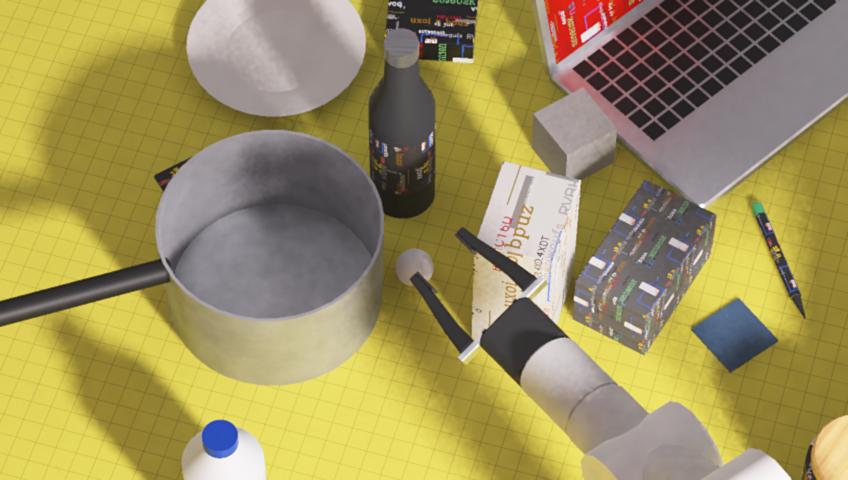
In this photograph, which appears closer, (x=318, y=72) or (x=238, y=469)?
(x=238, y=469)

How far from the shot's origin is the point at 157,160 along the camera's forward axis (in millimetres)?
2764

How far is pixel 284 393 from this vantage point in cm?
262.9

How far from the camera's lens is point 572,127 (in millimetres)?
2717

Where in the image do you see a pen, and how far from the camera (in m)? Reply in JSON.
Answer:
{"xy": [778, 256], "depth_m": 2.695}

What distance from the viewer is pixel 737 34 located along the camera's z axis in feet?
9.280

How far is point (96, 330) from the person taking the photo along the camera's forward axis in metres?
2.664

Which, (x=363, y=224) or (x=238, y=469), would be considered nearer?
(x=238, y=469)

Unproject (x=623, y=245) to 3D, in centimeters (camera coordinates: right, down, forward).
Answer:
(17.7, 0.5, 263.3)

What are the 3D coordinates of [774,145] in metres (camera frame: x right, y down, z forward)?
(0.326, -0.088, 2.759)

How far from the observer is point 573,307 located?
267.7cm

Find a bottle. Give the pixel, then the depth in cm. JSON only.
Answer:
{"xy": [402, 130], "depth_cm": 261.2}

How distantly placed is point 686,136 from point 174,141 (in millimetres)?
478

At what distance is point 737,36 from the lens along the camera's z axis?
2.826 metres

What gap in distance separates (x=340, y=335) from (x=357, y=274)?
0.350 feet

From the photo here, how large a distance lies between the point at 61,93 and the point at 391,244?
356mm

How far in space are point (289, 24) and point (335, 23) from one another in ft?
0.147

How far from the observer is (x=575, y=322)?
266.9 centimetres
